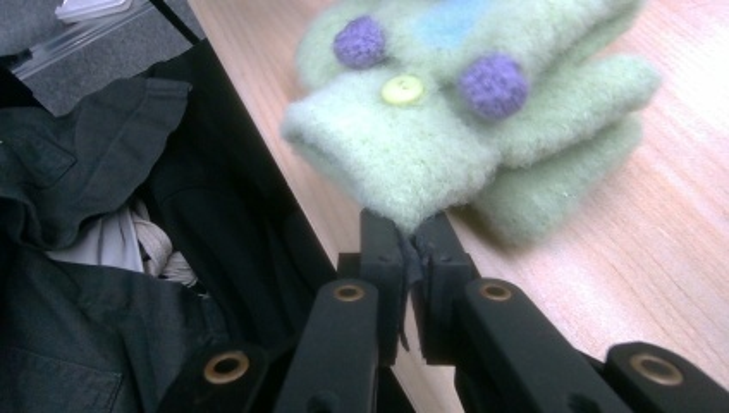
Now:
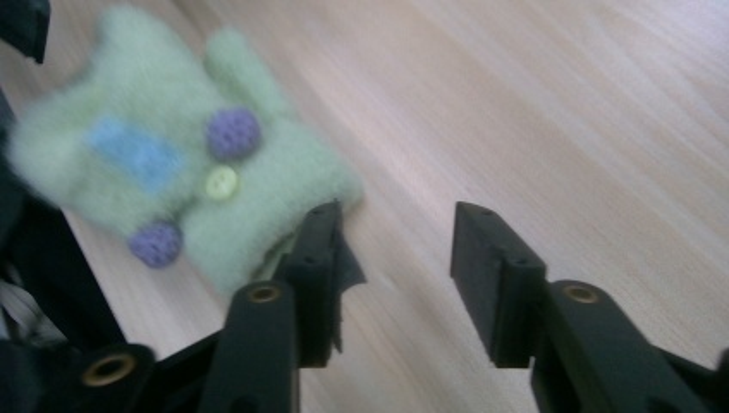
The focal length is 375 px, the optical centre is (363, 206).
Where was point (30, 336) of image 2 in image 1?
[161, 277]
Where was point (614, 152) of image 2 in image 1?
out of view
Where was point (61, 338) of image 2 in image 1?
[192, 283]
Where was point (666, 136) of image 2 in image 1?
out of view
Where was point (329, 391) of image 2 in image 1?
hidden
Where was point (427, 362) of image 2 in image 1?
out of view
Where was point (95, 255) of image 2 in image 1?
[298, 182]
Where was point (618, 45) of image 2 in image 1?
out of view
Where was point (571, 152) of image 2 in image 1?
out of view
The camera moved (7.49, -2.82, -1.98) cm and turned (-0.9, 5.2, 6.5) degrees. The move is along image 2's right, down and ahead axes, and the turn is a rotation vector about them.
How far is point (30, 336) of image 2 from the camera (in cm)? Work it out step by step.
Same point in image 1: (161, 277)
Lens distortion: small
Corrected for the turn = (161, 277) rotated by (0.9, -5.2, -6.5) degrees = (125, 300)
Disparity in x = 125 - 30 = 95 px
Pixels from centre = 125 - 363 = -238 px
Depth = (focal length * move right - pixels from centre * move ahead) / disparity = (375 * 7.49 - (-238) * (-1.98)) / 95 = (2808.75 - 471.24) / 95 = 2337.51 / 95 = 24.6 cm
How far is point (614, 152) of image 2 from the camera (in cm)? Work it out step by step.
Same point in image 1: out of view, so can't triangulate
Depth: about 15.3 cm
